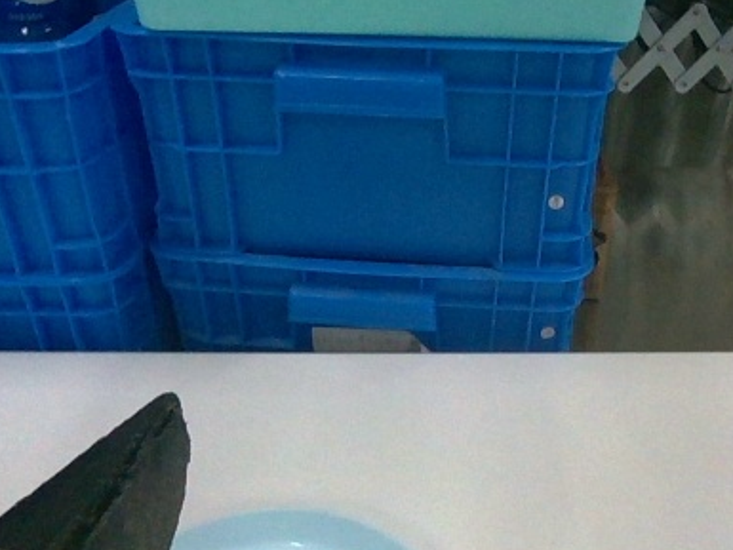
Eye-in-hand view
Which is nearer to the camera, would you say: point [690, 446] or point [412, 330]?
Point [690, 446] is nearer the lens.
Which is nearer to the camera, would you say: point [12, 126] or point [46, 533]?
Point [46, 533] is nearer the lens.
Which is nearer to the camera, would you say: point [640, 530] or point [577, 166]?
Point [640, 530] is nearer the lens.
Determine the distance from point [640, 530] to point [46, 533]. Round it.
My estimate is 38 cm.
